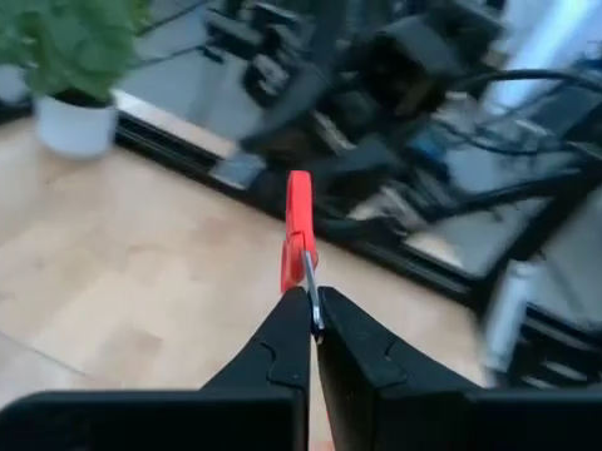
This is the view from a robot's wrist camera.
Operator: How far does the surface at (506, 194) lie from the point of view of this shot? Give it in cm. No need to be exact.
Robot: 55 cm
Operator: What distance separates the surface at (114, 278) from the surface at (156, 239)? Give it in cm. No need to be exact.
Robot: 8 cm
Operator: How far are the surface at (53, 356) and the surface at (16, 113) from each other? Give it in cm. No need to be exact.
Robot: 40 cm
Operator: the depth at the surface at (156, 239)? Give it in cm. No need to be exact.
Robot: 47 cm
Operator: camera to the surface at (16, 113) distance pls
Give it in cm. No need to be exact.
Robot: 54 cm
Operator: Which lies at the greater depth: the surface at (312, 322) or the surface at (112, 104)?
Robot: the surface at (112, 104)
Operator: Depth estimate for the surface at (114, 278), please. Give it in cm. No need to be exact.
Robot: 40 cm
